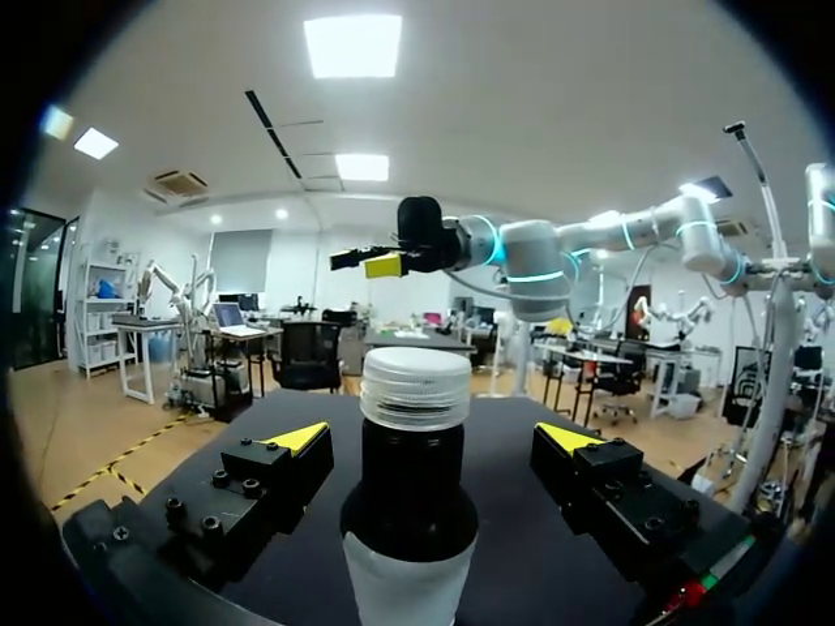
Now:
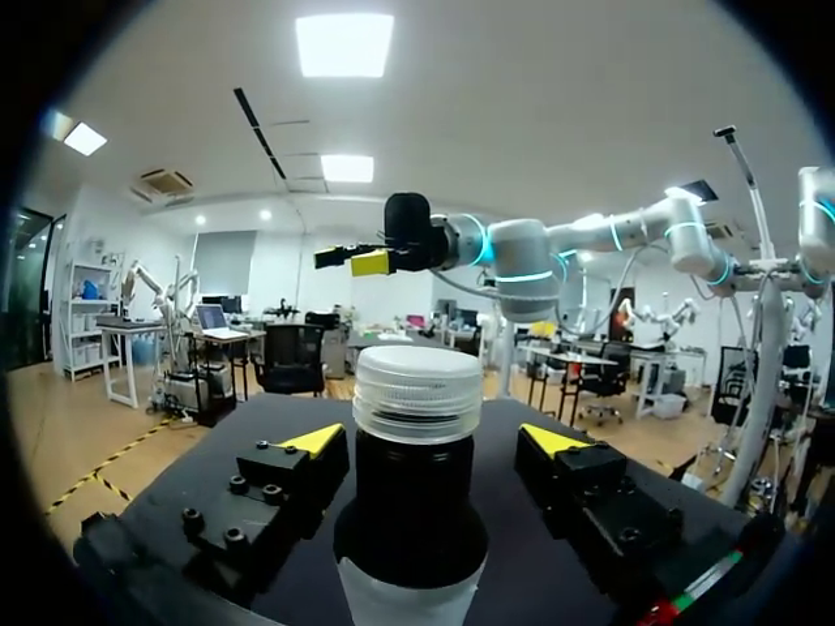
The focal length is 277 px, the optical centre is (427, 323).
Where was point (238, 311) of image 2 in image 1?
[255, 308]
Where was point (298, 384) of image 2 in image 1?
[314, 380]
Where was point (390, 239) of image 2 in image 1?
[403, 241]
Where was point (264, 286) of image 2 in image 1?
[281, 283]
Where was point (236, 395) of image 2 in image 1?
[253, 391]
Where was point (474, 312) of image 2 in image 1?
[491, 309]
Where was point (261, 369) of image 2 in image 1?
[278, 366]
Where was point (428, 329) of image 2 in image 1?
[445, 326]
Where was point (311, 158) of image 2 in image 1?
[325, 157]
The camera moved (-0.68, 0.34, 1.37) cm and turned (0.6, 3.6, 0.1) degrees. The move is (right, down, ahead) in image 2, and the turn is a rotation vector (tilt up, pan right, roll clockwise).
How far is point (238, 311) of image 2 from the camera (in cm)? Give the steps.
In image 1: (255, 308)
Lens distortion: too large to triangulate
Depth by eye: about 358.0 cm
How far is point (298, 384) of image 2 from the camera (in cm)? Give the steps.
In image 1: (314, 380)
Lens distortion: too large to triangulate
Depth by eye: about 166.2 cm
